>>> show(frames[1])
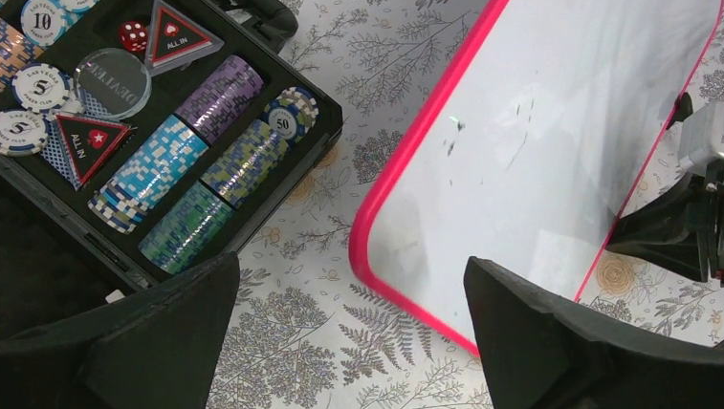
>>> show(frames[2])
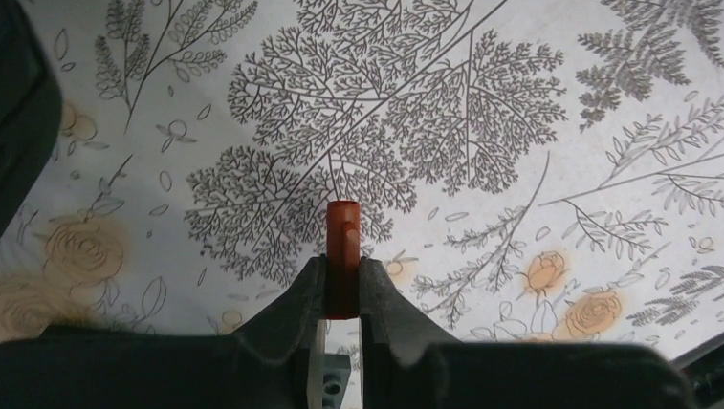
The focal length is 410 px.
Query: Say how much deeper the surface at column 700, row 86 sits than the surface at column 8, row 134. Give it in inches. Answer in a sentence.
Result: Depth difference is 3 in.
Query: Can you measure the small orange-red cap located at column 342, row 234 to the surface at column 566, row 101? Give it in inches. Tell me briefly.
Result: approx 4 in
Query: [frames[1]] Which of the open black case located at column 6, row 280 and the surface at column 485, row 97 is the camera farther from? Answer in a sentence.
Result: The farther one is the open black case located at column 6, row 280.
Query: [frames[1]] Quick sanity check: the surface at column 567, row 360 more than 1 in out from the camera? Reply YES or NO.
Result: YES
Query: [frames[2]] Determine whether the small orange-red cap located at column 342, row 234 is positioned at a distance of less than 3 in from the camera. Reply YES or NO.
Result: NO
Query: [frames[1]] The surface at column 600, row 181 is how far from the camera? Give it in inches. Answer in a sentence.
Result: It's 13 in away.
